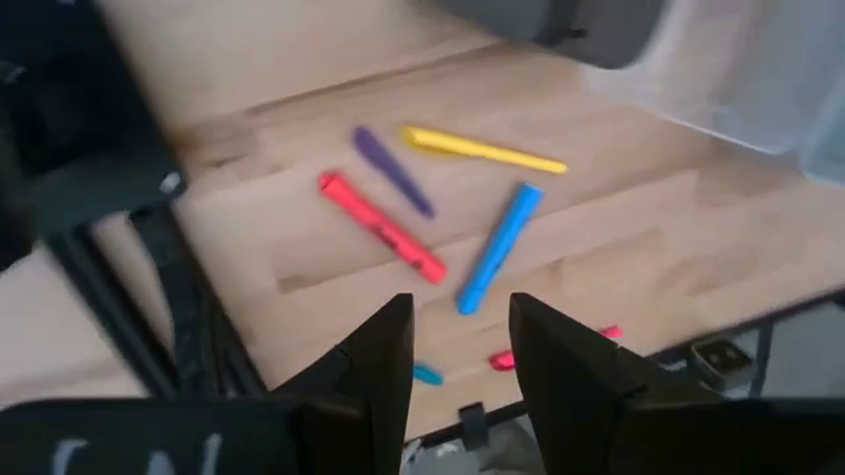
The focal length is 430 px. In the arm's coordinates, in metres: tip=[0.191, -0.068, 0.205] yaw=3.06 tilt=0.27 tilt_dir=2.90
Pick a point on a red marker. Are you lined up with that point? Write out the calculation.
Red marker: at (336, 186)
Where the gripper would land: (359, 156)
Error right in the picture ~ -0.018 m
Error up in the picture ~ -0.020 m
Picture right, in the arm's axes = (cos(yaw), sin(yaw)) = (cos(3.06), sin(3.06)) = (-0.997, 0.082)
Picture up, in the arm's axes = (-sin(yaw), cos(yaw)) = (-0.082, -0.997)
Move = error right * picture right + error up * picture up = -0.018 * (-0.997, 0.082) + (-0.020) * (-0.082, -0.997) = (0.020, 0.018) m
Target = tip + move = (0.191, -0.068) + (0.020, 0.018) = (0.211, -0.050) m
Length of the move = sqrt(0.020**2 + 0.018**2) = 0.027 m
Lined up (within 0.02 m)? 0.027 >= 0.02, so no
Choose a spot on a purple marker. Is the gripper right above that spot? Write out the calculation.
Purple marker: at (371, 149)
Where the gripper would land: (359, 156)
Error right in the picture ~ 0.010 m
Error up in the picture ~ 0.004 m
Picture right, in the arm's axes = (cos(yaw), sin(yaw)) = (cos(3.06), sin(3.06)) = (-0.997, 0.082)
Picture up, in the arm's axes = (-sin(yaw), cos(yaw)) = (-0.082, -0.997)
Move = error right * picture right + error up * picture up = 0.010 * (-0.997, 0.082) + 0.004 * (-0.082, -0.997) = (-0.010, -0.003) m
Target = tip + move = (0.191, -0.068) + (-0.010, -0.003) = (0.181, -0.071) m
Length of the move = sqrt((-0.010)**2 + (-0.003)**2) = 0.010 m
Lined up (within 0.02 m)? 0.010 < 0.02, so yes
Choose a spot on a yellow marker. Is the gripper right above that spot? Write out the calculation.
Yellow marker: at (429, 139)
Where the gripper would land: (359, 156)
Error right in the picture ~ 0.050 m
Error up in the picture ~ 0.010 m
Picture right, in the arm's axes = (cos(yaw), sin(yaw)) = (cos(3.06), sin(3.06)) = (-0.997, 0.082)
Picture up, in the arm's axes = (-sin(yaw), cos(yaw)) = (-0.082, -0.997)
Move = error right * picture right + error up * picture up = 0.050 * (-0.997, 0.082) + 0.010 * (-0.082, -0.997) = (-0.051, -0.006) m
Target = tip + move = (0.191, -0.068) + (-0.051, -0.006) = (0.140, -0.074) m
Length of the move = sqrt((-0.051)**2 + (-0.006)**2) = 0.051 m
Lined up (within 0.02 m)? 0.051 >= 0.02, so no
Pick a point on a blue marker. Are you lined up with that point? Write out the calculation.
Blue marker: at (530, 195)
Where the gripper would land: (359, 156)
Error right in the picture ~ 0.127 m
Error up in the picture ~ -0.035 m
Picture right, in the arm's axes = (cos(yaw), sin(yaw)) = (cos(3.06), sin(3.06)) = (-0.997, 0.082)
Picture up, in the arm's axes = (-sin(yaw), cos(yaw)) = (-0.082, -0.997)
Move = error right * picture right + error up * picture up = 0.127 * (-0.997, 0.082) + (-0.035) * (-0.082, -0.997) = (-0.124, 0.045) m
Target = tip + move = (0.191, -0.068) + (-0.124, 0.045) = (0.067, -0.023) m
Length of the move = sqrt((-0.124)**2 + 0.045**2) = 0.132 m
Lined up (within 0.02 m)? 0.132 >= 0.02, so no
